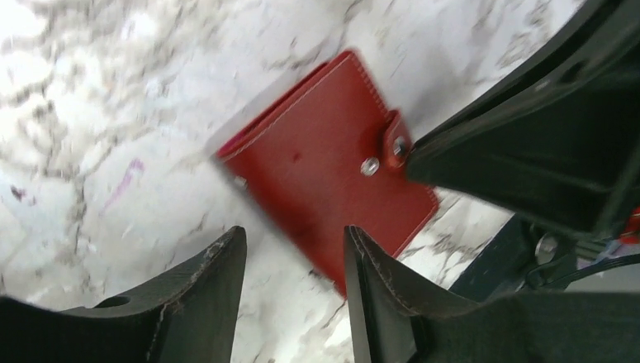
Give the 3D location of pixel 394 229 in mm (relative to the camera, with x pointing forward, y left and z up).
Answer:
(195, -40, -26)

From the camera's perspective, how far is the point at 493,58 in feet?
0.793

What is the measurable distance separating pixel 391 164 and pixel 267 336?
110mm

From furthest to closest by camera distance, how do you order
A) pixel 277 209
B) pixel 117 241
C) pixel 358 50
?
pixel 358 50
pixel 277 209
pixel 117 241

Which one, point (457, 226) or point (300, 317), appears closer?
point (300, 317)

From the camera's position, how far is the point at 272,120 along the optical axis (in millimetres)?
155

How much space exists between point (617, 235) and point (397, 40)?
0.444 feet

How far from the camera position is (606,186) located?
0.126m

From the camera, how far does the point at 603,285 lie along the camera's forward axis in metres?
0.374

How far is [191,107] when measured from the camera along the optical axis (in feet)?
0.488

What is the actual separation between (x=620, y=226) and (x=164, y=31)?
0.606 feet

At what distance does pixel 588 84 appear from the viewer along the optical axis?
0.112 metres

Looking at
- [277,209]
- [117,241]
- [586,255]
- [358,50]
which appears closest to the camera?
[117,241]

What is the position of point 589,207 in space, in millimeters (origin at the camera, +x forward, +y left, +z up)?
(135, -101, -10)

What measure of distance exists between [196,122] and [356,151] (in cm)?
7.4

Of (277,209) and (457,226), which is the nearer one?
(277,209)

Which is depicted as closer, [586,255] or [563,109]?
[563,109]

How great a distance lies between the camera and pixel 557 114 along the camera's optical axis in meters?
0.125

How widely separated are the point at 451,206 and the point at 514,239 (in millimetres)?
89

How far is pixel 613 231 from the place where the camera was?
0.131m

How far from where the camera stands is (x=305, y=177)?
0.166 m

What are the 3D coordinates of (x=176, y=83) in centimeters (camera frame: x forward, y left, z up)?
(14.4, 5.8, 3.9)

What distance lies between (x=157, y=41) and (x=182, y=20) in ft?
0.044
